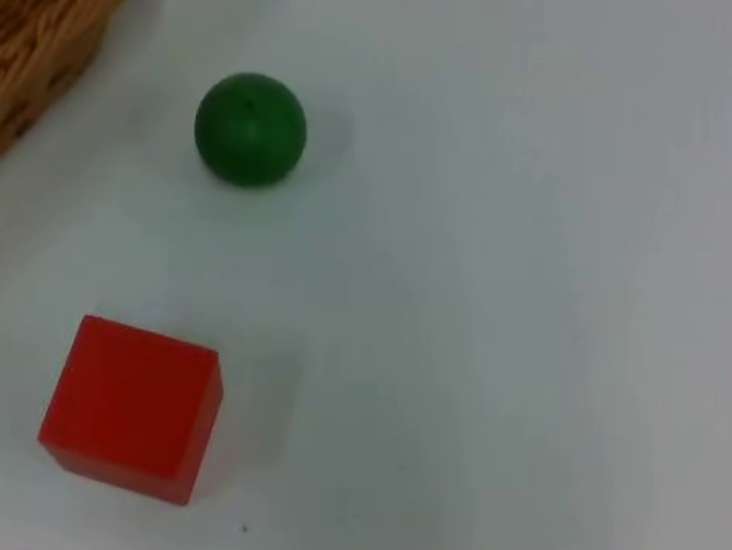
Input: Compared with the green ball, is the red cube at (131, 416) on the right or the left in the picture?
Output: left
Input: If someone slid the green ball over to the red cube at (131, 416), would it travel up or down in the frame?
Output: down
Input: Do you think the green ball is narrow enough for the gripper fingers if they open to 30 mm? Return a boolean.
Output: false
